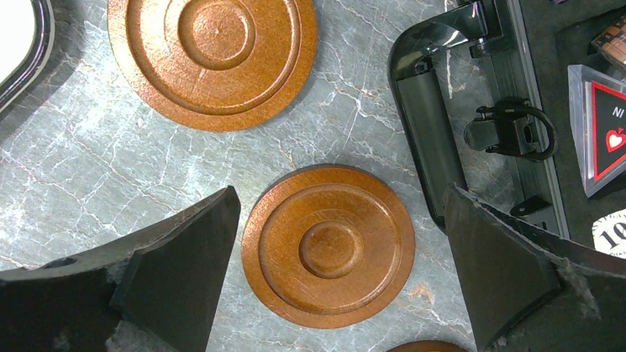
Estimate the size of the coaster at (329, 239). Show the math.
Physical size ~ 10.8 cm
Edge pixels: (242, 246), (414, 246)
Size in pixels = 414 - 242 = 172 px
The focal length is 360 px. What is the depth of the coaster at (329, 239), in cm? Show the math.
Depth = focal length * physical size / size in pixels = 360 * 10.8 / 172 = 22.6 cm
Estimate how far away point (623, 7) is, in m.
0.18
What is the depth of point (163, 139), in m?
0.21
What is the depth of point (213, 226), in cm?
11.8
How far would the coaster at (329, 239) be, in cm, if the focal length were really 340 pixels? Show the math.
Depth = focal length * physical size / size in pixels = 340 * 10.8 / 172 = 21.3 cm
